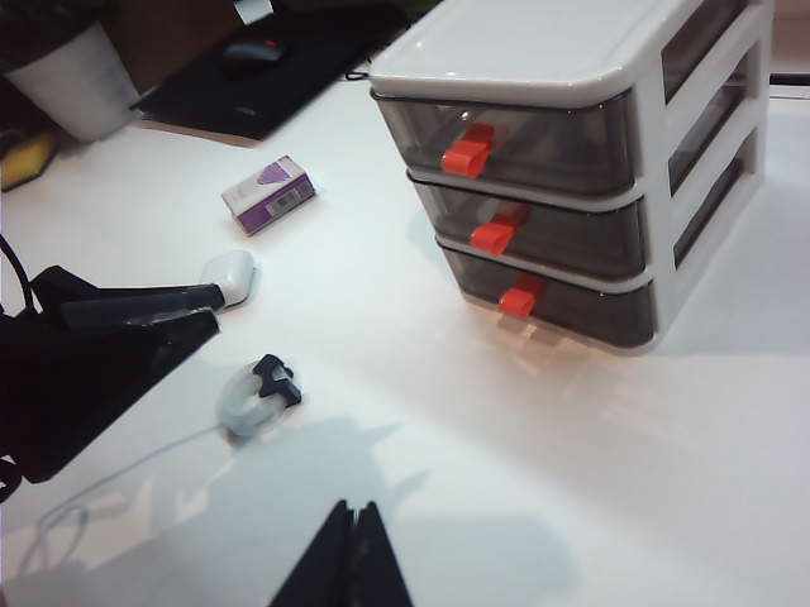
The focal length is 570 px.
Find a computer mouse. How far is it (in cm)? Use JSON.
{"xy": [246, 57], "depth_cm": 77.9}
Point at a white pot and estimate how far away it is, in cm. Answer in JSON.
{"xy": [80, 82], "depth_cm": 84.9}
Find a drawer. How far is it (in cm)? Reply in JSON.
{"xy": [600, 245], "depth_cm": 26.1}
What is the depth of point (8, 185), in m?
0.889
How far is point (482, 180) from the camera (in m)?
0.276
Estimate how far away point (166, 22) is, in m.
0.956
